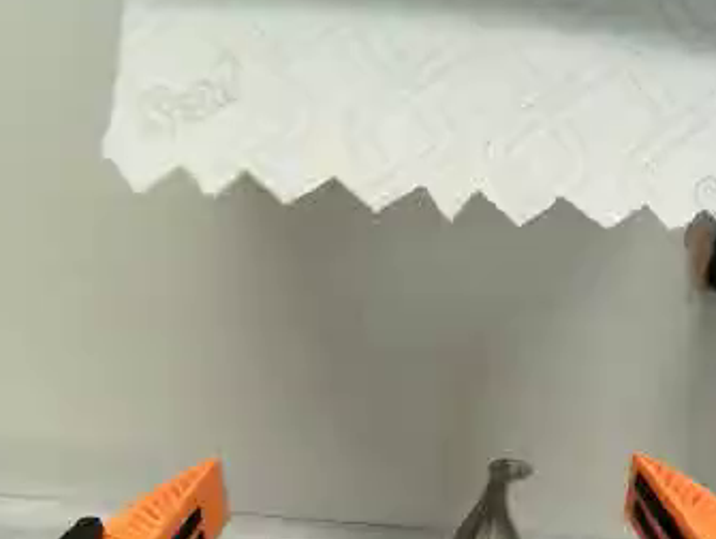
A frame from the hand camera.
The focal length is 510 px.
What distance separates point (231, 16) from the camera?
16.4 centimeters
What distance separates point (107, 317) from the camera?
41.8 centimeters
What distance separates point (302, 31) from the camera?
16.1 centimeters
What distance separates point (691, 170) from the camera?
14.8 centimeters
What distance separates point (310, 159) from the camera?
15.4 centimeters
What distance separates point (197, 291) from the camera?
40.1 centimeters
